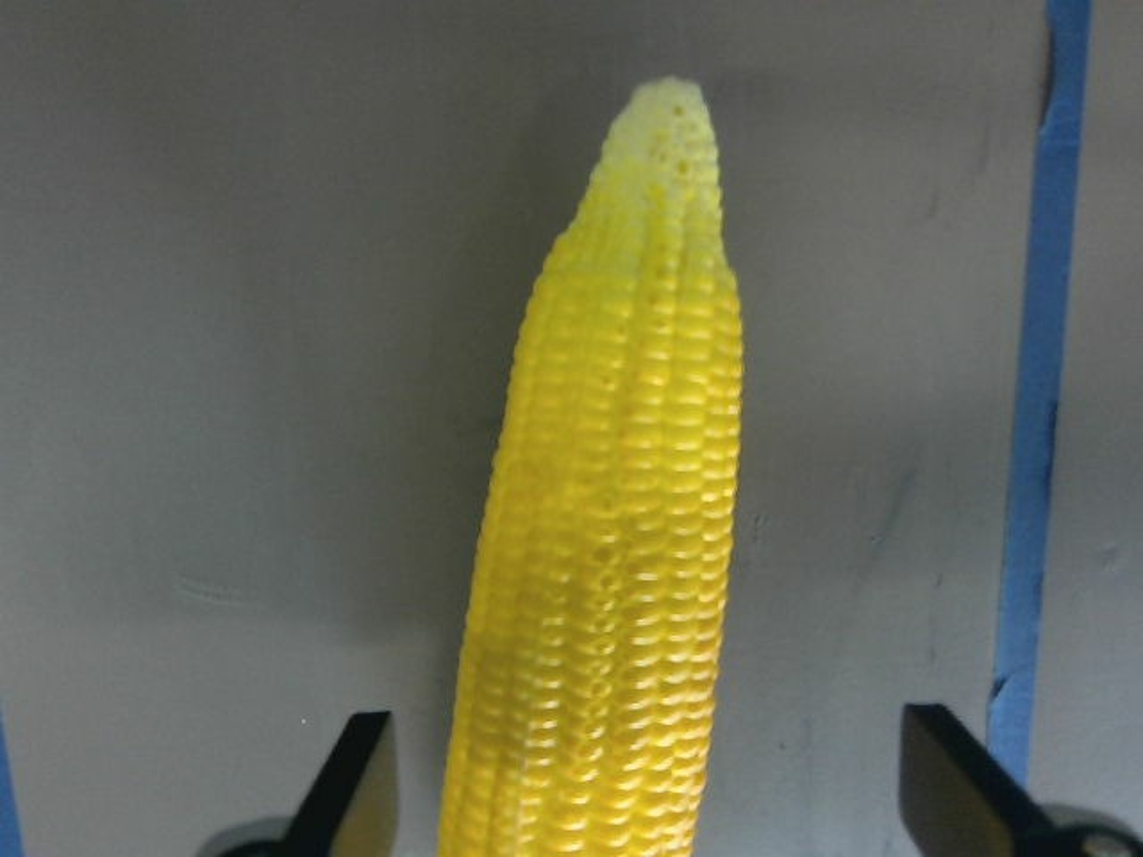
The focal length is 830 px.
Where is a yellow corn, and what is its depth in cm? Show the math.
Pixel: (590, 659)
Endpoints: (494, 460), (734, 490)
Size in the image = sqrt((734 - 494)^2 + (490 - 460)^2) = 242 px
True size: about 4.4 cm
Distance from the camera = focal length * true size / size in the image = 830 * 4.4 / 242 = 15.1 cm
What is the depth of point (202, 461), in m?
0.17
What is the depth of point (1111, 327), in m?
0.18
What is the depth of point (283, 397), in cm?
17.3
